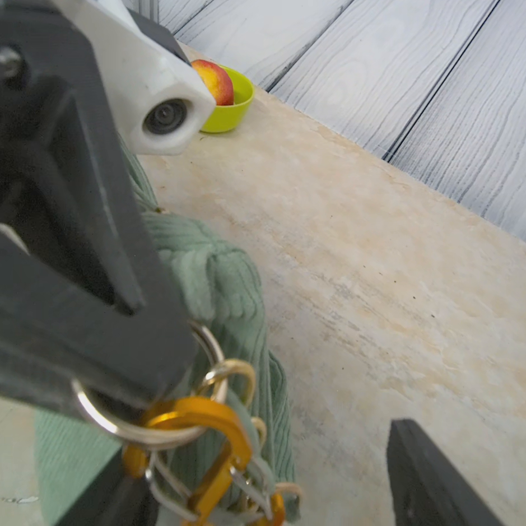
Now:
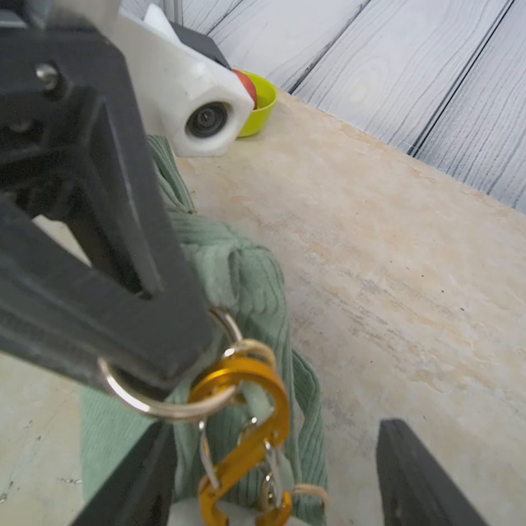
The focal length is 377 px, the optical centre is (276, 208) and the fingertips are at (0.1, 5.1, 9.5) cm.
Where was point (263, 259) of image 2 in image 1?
[238, 263]
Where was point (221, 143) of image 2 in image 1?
[179, 141]
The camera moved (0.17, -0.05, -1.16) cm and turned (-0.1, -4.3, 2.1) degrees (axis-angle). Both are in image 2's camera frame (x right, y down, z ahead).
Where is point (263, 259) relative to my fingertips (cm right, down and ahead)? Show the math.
Match in image 1: (238, 263)
Lens distortion: small
Corrected for the turn = (238, 263) rotated by (0.1, 4.3, -2.1) degrees = (268, 263)
Parallax in x = 268 - 263 = 5 px, too small to triangulate
Depth ≈ 9.9 cm
Right of the camera ≈ -0.3 cm
Down from the camera ≈ 1.2 cm
Offset = (right, down, depth) - fingertips = (-0.3, 1.2, 9.9) - (0.1, 5.1, 9.5) = (-0.4, -3.9, 0.4) cm
Between the fingers? no
